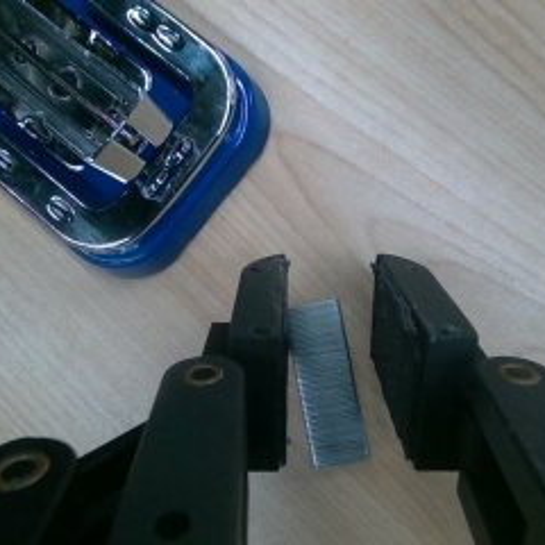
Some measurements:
If the image were rotated 90 degrees counterclockwise, would the blue stapler be above or below the metal staple channel?
=> below
Is it false or true that the blue stapler lies on the side of the metal staple channel opposite the left?
=> false
Viewing this photo on a small screen that starts at the top and scrolls down, which of the metal staple channel or the blue stapler comes into view last?
=> the metal staple channel
Reading the image line by line, starting at the top like a page of text, which of the metal staple channel or the blue stapler comes earlier?
=> the blue stapler
